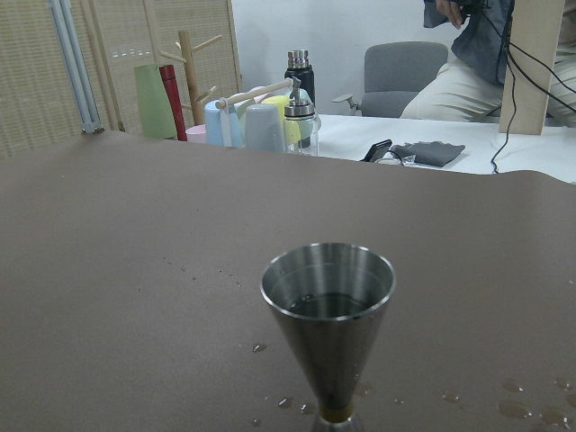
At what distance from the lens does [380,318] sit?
0.141m

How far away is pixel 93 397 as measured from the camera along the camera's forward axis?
0.255 metres

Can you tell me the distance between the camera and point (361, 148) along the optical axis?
1.019 m

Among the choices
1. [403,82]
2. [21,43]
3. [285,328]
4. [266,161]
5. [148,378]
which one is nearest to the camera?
[285,328]

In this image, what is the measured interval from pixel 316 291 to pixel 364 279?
20 millimetres

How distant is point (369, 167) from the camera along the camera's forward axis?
0.584 metres

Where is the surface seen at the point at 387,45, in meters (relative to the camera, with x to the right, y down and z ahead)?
(0.522, -0.913, 2.207)

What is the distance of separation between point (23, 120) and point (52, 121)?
0.086m

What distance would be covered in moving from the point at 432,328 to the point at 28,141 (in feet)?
4.694

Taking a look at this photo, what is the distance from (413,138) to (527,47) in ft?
1.038

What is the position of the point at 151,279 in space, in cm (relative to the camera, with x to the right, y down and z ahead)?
(-12.1, 5.4, 36.9)

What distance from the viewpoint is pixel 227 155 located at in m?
0.691

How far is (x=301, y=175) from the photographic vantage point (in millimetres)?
579

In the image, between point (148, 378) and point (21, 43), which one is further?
point (21, 43)

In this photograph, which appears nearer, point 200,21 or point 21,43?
point 21,43

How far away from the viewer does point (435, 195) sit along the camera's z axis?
0.479 metres

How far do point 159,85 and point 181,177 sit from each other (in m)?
0.373

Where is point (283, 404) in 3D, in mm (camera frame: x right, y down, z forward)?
(-3, 107, 239)

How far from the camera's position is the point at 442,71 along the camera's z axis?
4.506 feet

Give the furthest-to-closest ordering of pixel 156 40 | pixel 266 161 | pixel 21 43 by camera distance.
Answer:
pixel 156 40 → pixel 21 43 → pixel 266 161

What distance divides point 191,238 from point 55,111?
1205mm

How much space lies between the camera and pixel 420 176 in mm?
537

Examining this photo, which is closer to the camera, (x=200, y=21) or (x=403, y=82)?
(x=200, y=21)
